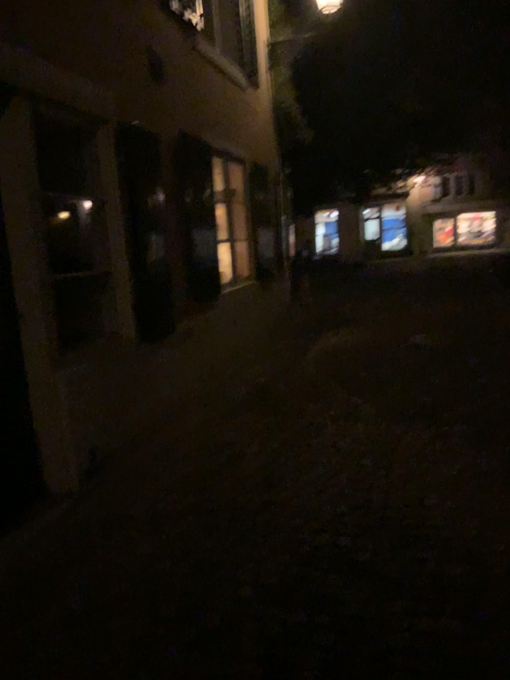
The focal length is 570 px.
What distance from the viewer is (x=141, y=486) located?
3439 mm

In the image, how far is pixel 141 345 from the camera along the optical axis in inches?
162

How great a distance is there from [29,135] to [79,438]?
1723mm

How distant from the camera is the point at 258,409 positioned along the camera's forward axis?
15.0ft

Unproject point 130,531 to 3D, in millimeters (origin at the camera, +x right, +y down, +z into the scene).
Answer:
(-639, 1026, 2947)

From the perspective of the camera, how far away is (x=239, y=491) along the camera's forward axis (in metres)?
3.34

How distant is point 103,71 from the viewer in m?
3.71

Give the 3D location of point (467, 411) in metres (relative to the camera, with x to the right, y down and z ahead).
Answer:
(1.56, 0.58, 4.16)

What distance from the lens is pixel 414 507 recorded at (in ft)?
9.92

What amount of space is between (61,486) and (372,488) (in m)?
1.79

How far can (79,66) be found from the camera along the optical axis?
11.4 feet

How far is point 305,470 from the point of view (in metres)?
3.58

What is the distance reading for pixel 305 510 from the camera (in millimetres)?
3109

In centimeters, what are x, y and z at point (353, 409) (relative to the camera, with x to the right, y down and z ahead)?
(77, 59, 443)

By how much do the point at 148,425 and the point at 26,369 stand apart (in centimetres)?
120
